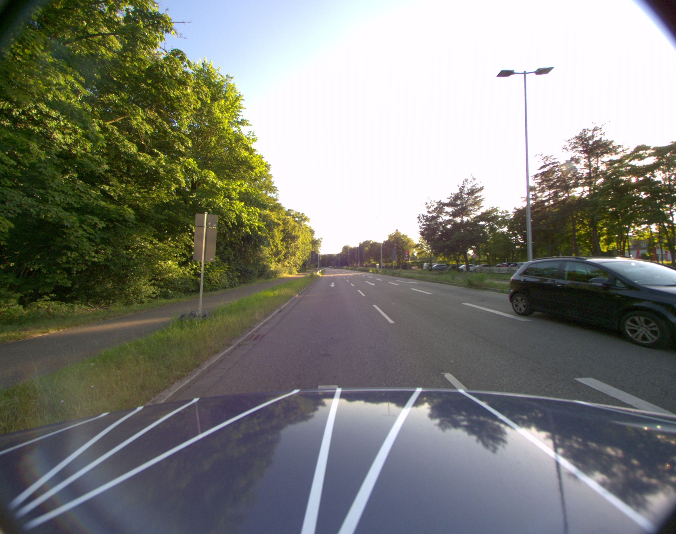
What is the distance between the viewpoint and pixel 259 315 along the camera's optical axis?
7.59m

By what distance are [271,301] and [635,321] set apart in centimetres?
998

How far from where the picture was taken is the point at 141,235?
872 centimetres

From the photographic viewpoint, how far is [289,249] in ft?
123

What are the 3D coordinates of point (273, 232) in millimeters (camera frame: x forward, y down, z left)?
(28164, -4388, 7860)

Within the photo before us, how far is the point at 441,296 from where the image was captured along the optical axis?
38.6 feet

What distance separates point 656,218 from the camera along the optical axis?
85.3 ft

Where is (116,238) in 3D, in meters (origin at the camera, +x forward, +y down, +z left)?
(8.92, -1.15, 8.35)

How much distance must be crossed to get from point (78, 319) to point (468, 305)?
1312 centimetres

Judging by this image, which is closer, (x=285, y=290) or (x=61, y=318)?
(x=61, y=318)

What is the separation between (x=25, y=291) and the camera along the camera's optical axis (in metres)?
6.99

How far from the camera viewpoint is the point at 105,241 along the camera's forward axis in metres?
8.09

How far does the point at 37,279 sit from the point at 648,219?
48.4 m

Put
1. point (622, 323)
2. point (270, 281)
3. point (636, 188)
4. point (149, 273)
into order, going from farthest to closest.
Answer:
1. point (636, 188)
2. point (270, 281)
3. point (149, 273)
4. point (622, 323)

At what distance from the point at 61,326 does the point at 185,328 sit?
3850 mm

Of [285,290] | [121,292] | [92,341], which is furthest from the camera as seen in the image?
[285,290]

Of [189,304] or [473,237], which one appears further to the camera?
[473,237]

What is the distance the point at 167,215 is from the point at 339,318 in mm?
8603

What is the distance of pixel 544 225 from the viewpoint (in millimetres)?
38847

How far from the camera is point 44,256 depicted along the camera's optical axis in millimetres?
7303

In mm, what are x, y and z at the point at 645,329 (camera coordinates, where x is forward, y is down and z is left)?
(3912, 987, -5048)

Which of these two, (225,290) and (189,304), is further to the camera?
(225,290)

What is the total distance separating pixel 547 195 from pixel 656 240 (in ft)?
51.8
